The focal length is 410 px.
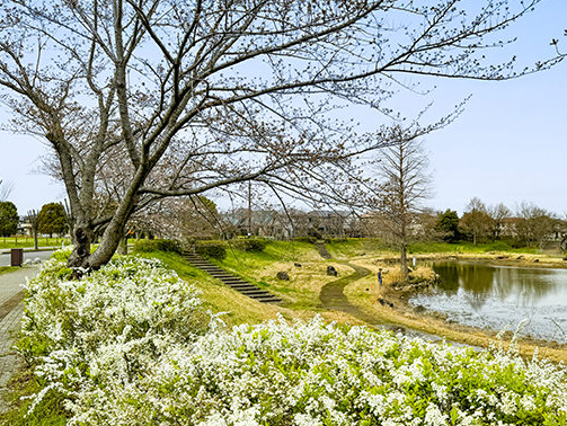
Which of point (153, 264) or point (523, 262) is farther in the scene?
point (523, 262)

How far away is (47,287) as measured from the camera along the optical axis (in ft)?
22.0

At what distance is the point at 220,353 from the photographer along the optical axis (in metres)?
3.60

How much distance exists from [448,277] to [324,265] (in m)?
8.87

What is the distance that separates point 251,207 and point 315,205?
1746 mm

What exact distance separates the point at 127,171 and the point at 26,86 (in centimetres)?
485

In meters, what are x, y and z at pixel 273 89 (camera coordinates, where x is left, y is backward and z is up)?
(0.13, -6.02, 1.77)

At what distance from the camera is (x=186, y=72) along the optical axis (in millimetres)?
6004

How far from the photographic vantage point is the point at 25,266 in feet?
80.9

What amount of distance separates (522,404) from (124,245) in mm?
24069

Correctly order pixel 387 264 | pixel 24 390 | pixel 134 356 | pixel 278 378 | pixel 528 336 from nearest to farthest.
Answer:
pixel 278 378 → pixel 134 356 → pixel 24 390 → pixel 528 336 → pixel 387 264

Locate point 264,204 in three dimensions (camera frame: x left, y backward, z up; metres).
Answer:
(0.30, -6.92, 0.14)

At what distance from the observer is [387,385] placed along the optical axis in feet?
9.10

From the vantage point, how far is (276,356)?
341cm

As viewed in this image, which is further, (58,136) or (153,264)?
(153,264)

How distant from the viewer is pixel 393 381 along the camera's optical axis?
287 cm

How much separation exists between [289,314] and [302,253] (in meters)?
22.6

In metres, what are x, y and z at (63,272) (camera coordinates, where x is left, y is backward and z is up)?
(4.31, -8.60, -1.18)

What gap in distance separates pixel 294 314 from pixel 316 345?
32.0 feet

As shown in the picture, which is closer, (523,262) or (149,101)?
(149,101)

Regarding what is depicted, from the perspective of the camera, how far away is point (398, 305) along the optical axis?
57.9 ft

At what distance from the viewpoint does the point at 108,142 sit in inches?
430

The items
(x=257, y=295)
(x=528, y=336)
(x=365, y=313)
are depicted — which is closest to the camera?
(x=528, y=336)
